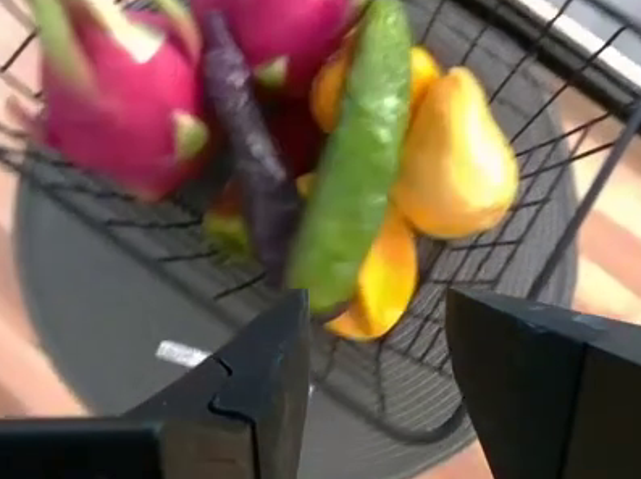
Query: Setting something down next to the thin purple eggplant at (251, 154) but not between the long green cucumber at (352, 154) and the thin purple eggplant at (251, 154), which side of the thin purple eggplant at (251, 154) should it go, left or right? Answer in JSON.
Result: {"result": "left"}
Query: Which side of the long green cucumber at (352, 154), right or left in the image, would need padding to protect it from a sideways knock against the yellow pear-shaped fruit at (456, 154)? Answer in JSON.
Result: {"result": "right"}
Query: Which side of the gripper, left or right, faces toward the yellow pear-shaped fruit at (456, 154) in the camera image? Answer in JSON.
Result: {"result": "right"}
